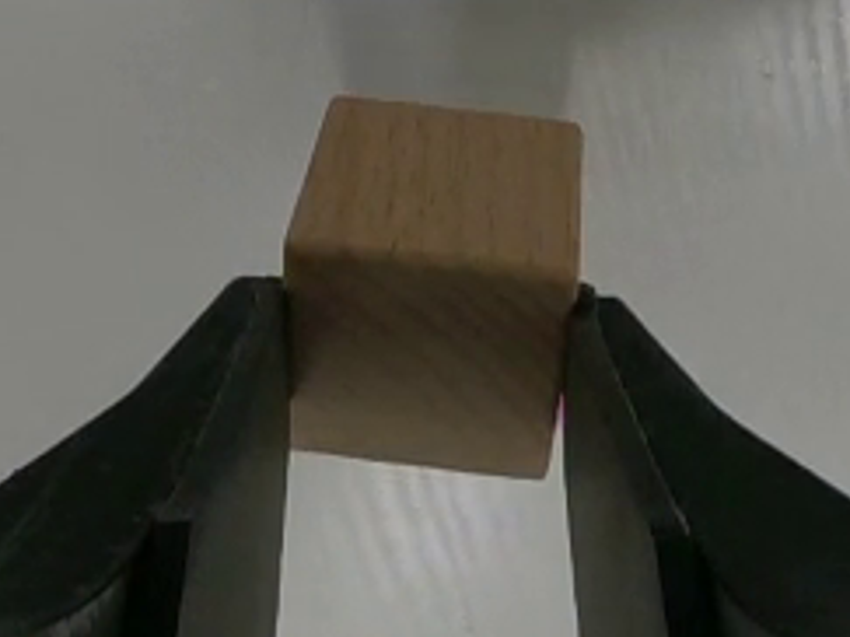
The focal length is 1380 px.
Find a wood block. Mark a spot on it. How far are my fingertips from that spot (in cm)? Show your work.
Where the fingertips would meet: at (419, 333), depth ≈ 14.9 cm
Wood block: at (438, 218), depth ≈ 13.8 cm
Forward = object depth - fingertip depth = 13.8 - 14.9 = -1.1 cm
Right of the fingertips ≈ 0.2 cm
Down from the fingertips ≈ -1.3 cm
Straight-line distance = √(forward² + right² + down²) = √((-1.1)² + 0.2² + (-1.3)²) = 1.7 cm
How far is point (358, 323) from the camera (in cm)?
13.8
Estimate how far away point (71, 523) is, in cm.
8.4
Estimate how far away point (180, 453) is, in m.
0.097
